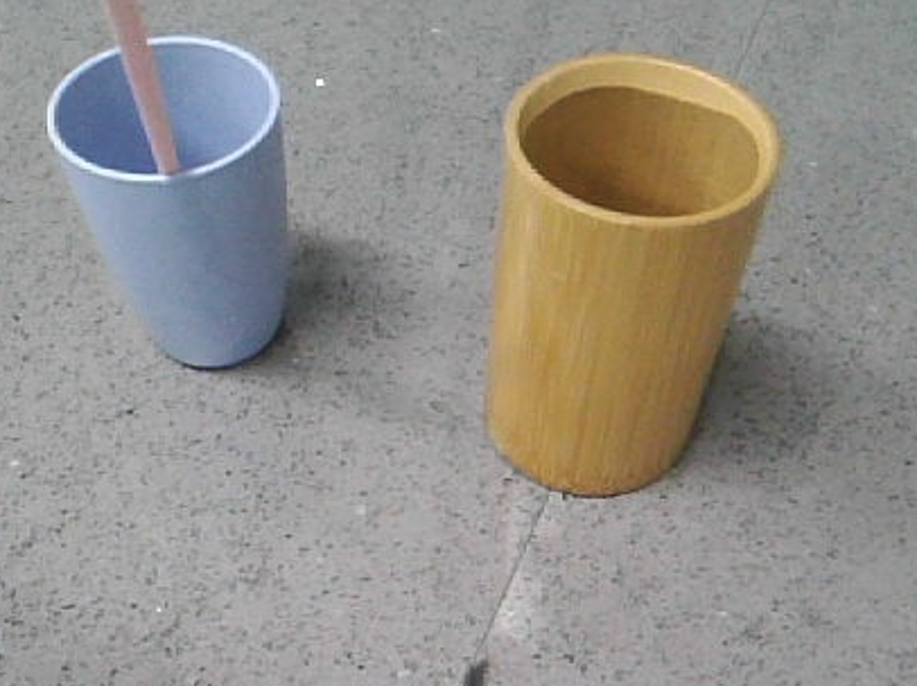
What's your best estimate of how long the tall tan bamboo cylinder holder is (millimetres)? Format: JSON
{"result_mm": 147}
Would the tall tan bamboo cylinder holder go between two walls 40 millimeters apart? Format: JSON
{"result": false}
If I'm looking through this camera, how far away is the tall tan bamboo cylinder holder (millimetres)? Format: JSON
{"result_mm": 377}
